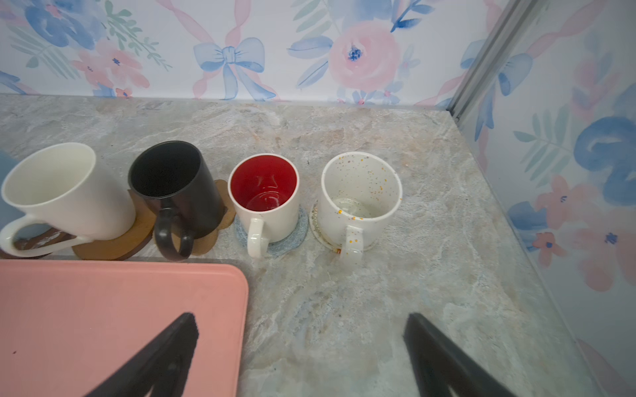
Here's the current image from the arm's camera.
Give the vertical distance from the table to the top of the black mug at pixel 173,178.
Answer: About 4.0 in
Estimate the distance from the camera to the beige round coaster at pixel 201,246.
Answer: About 12.1 in
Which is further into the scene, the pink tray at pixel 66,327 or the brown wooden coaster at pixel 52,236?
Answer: The brown wooden coaster
